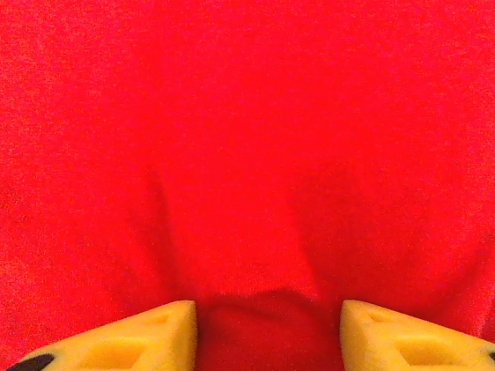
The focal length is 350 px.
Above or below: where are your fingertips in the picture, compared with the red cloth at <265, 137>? Below
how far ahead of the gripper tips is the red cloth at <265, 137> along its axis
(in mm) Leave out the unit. 22
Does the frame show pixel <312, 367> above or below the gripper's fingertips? Below
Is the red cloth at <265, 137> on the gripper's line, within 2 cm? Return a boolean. False
